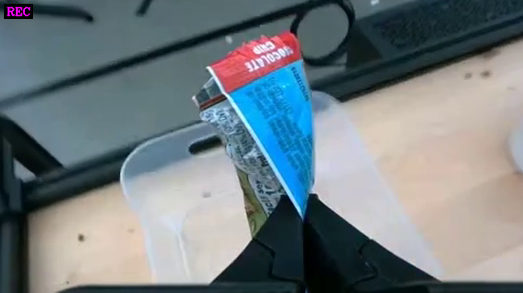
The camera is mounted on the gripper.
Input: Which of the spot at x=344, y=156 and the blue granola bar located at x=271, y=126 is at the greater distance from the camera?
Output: the spot at x=344, y=156
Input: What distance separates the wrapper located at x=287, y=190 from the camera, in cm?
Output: 9.4 cm
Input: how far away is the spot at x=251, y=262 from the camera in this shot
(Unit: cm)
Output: 6.5 cm
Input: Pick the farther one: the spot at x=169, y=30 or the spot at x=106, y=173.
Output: the spot at x=169, y=30
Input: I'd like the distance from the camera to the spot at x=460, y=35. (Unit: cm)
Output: 33.0 cm
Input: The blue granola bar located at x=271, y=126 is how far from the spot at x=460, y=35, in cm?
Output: 31.6 cm
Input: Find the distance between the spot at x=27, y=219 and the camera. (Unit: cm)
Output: 29.4 cm
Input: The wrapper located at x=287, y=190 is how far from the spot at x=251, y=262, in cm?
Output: 3.2 cm
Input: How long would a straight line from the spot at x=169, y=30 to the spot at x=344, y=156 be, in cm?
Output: 152.5 cm
